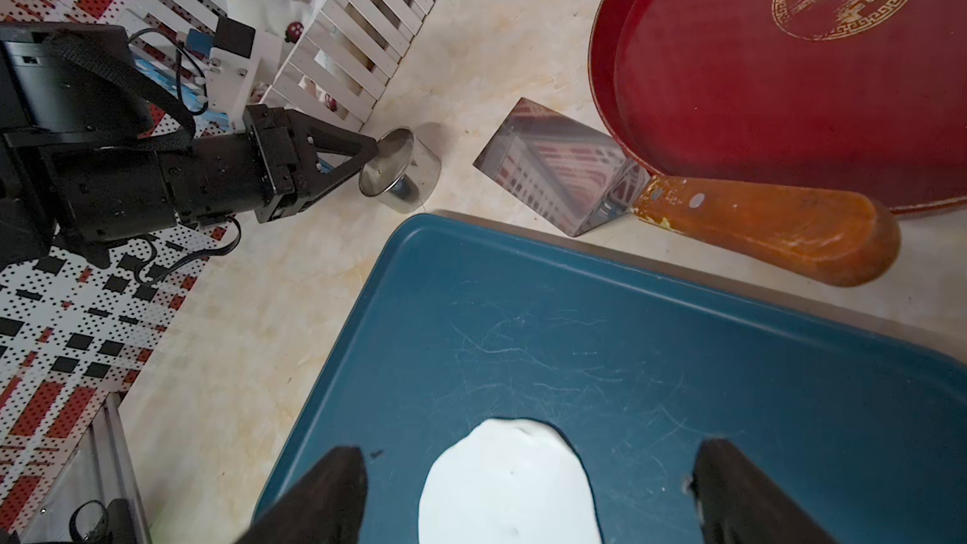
[request] The cup — left of the gripper or not? Return a boolean.
[reply] True
[request] Please give the horizontal and the vertical move that line up the jaws with the dough. Report lengths in centimeters.
[reply] Left 0.6 centimeters, then down 13.3 centimeters
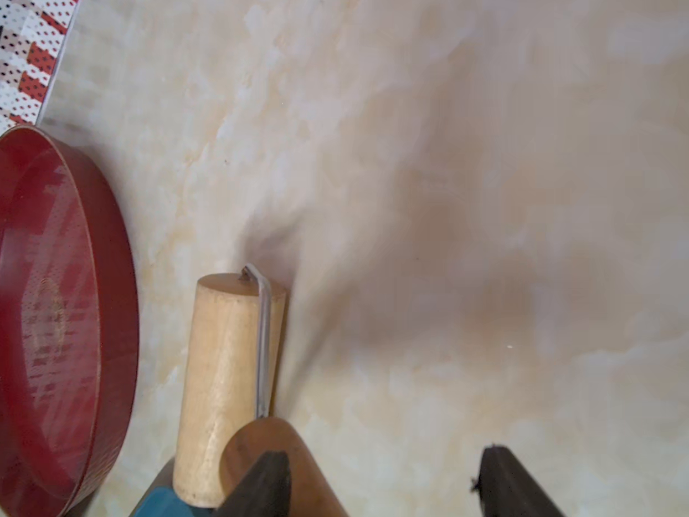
[request] The wooden roller at (224, 383) — left of the gripper or not? Return a boolean.
[reply] True
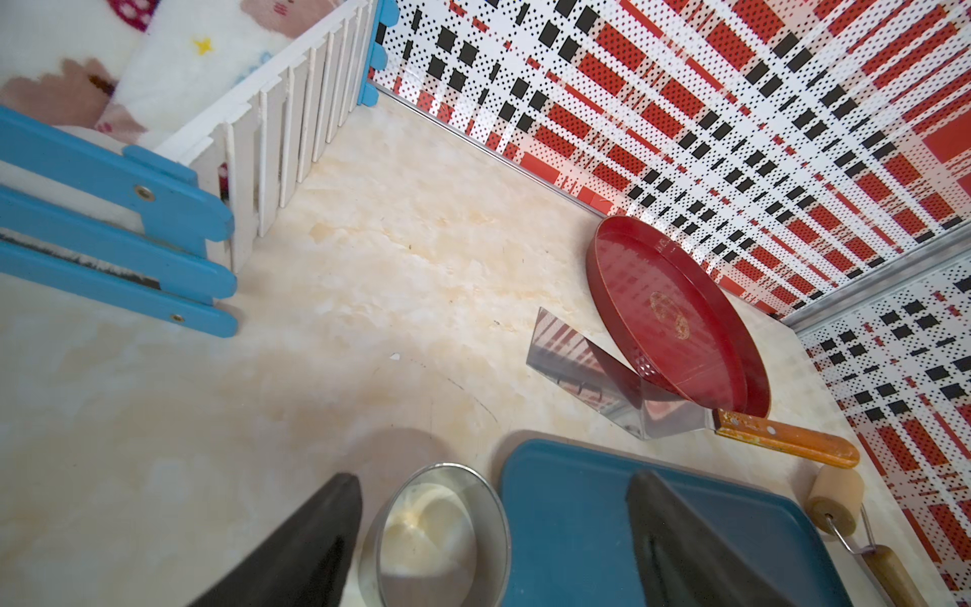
[request] The steel cup at (436, 536) — left of the gripper or not? Return a boolean.
[reply] True
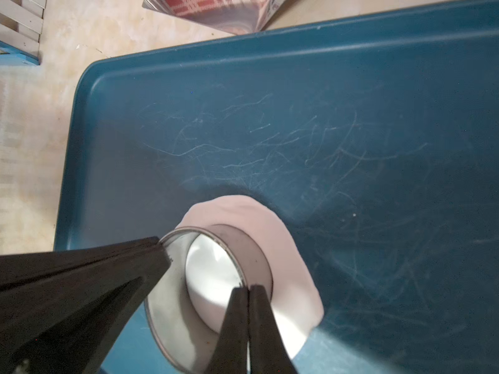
[request] The flat white dough at (288, 259) — left of the gripper or not? Return a boolean.
[reply] False
